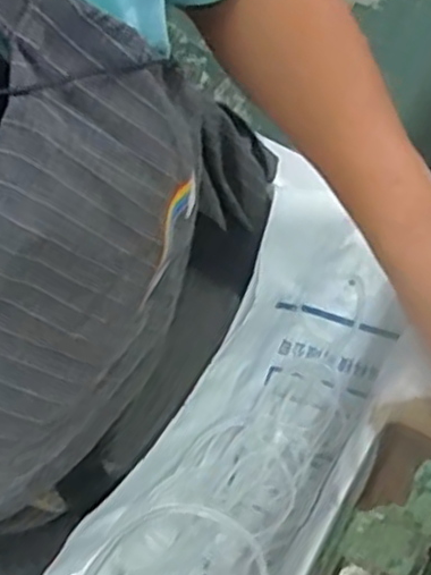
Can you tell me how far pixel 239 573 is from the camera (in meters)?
0.555

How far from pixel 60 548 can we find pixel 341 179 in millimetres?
350

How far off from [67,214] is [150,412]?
0.253 metres

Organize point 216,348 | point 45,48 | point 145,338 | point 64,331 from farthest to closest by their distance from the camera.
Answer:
point 216,348 > point 145,338 > point 64,331 > point 45,48

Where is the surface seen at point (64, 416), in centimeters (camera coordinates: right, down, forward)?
(-6.4, 5.6, 33.6)

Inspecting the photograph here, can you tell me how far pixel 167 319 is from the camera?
43.2cm

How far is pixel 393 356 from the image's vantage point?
0.461 meters

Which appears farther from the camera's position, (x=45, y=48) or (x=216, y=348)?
(x=216, y=348)

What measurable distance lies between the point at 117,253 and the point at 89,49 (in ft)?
0.256

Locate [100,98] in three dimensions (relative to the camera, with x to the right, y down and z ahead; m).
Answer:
(-0.042, -0.070, 0.292)

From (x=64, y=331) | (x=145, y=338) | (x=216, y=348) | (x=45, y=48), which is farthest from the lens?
(x=216, y=348)

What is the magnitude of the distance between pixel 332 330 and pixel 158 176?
0.328 meters

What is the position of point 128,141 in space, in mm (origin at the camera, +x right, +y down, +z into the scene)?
(-34, -57, 309)

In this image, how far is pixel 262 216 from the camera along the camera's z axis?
1.890ft

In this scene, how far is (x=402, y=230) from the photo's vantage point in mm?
406

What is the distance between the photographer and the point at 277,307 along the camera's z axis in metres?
0.579

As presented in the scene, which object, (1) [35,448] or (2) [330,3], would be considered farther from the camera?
(2) [330,3]

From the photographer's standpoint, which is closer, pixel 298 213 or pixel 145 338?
pixel 145 338

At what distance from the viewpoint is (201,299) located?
1.697ft

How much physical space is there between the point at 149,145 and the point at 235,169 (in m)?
0.256

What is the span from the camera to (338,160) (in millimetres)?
407

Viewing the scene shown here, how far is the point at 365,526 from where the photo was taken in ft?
1.300

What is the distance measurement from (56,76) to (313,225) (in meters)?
0.339
